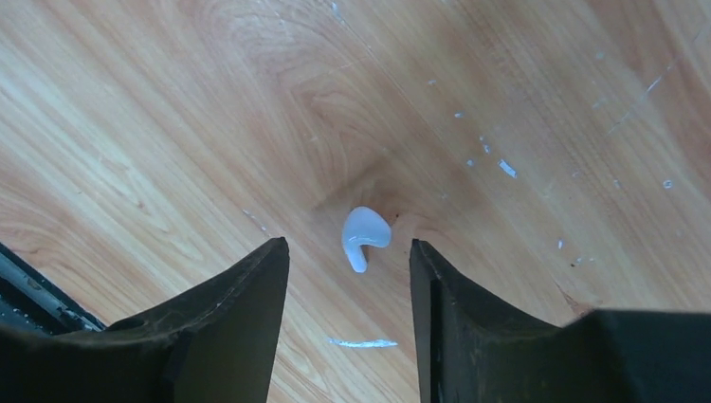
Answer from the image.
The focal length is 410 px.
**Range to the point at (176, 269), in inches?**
I'd estimate 7.6 inches.

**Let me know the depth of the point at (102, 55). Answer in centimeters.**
Around 15.0 centimeters.

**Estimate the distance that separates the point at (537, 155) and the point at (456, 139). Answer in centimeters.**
~2.9 centimeters

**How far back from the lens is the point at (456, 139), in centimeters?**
Looks like 14.3 centimeters.

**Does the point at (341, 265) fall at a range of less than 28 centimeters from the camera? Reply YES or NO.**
YES.

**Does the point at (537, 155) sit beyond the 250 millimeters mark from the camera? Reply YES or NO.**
NO.

